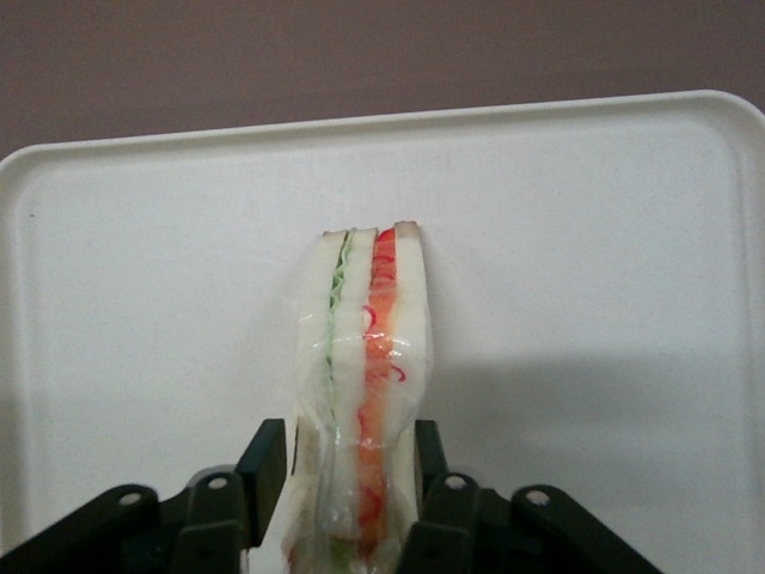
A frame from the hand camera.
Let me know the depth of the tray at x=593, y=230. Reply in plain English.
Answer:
The tray sits about 21.9 cm away.
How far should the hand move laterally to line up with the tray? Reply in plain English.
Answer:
Estimate: 11.1 cm to the right.
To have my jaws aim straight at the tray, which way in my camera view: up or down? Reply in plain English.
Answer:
Up from the camera's view.
